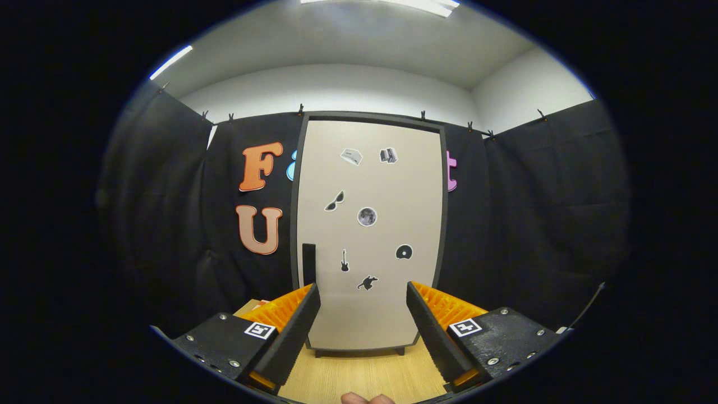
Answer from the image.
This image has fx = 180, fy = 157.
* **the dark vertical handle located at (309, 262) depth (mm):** 398
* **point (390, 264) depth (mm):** 432
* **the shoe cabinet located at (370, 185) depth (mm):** 433
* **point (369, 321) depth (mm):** 434
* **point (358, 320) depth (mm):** 432
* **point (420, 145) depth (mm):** 441
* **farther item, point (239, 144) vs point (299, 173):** point (239, 144)
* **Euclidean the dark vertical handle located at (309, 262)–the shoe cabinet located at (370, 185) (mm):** 254
